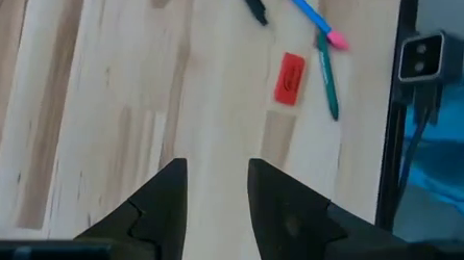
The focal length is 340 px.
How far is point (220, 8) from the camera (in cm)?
31.6
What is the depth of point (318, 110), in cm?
33.3
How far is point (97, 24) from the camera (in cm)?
29.4
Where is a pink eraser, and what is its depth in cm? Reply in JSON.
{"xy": [337, 40], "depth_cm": 33.2}
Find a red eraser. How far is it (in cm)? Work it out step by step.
Position in the image: (292, 67)
Endpoints: (283, 103), (296, 55)
Apparent size = √((296 − 283)² + (103 − 55)²) = 50 px
True size ≈ 4.9 cm
Distance from the camera = focal length × true size / apparent size = 340 × 4.9 / 50 = 33.3 cm
